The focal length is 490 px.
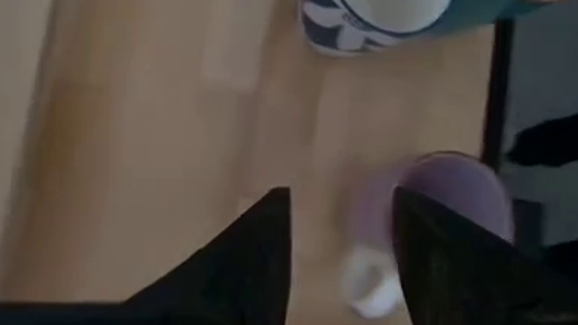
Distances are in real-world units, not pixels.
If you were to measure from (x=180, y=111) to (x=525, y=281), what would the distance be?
31.1 cm

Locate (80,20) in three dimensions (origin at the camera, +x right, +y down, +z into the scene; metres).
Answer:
(-0.143, -0.098, 0.335)

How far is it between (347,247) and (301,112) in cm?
10.9

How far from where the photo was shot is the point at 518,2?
300 millimetres

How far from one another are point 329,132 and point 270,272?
0.308 m

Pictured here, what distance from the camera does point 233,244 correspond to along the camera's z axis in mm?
77

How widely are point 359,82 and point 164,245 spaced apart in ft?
0.628

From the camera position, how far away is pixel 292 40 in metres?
0.374

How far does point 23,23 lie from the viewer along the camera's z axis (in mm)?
326

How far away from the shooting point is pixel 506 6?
1.023 ft

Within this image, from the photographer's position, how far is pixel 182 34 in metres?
0.353

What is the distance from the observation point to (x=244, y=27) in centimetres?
36.4

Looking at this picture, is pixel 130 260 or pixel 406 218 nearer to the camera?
pixel 406 218

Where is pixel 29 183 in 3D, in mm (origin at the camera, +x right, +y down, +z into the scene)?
(-170, 14, 327)

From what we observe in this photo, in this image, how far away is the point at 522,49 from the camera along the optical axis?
1.262 metres

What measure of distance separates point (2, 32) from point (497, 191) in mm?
335

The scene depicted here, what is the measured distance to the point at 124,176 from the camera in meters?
0.342

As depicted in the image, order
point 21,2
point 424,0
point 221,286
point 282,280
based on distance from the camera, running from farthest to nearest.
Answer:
point 21,2 > point 424,0 > point 282,280 > point 221,286

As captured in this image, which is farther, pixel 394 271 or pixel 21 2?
pixel 21 2

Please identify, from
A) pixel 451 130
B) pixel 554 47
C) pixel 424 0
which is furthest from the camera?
pixel 554 47

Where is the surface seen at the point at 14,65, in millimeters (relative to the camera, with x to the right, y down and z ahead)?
(-182, -64, 324)

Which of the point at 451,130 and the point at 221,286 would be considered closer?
the point at 221,286

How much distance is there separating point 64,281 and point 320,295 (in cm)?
17.8
